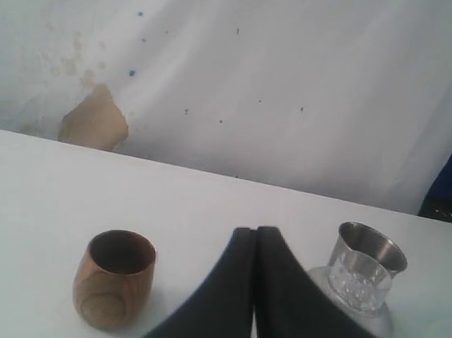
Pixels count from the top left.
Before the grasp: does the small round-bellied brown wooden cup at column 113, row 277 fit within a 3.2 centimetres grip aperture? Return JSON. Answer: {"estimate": false}
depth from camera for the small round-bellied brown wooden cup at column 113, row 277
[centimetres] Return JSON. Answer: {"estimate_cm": 36.4}
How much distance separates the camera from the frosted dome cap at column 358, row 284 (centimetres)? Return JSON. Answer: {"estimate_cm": 45.5}
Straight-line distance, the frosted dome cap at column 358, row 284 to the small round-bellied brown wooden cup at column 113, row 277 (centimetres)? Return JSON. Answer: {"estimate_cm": 26.8}
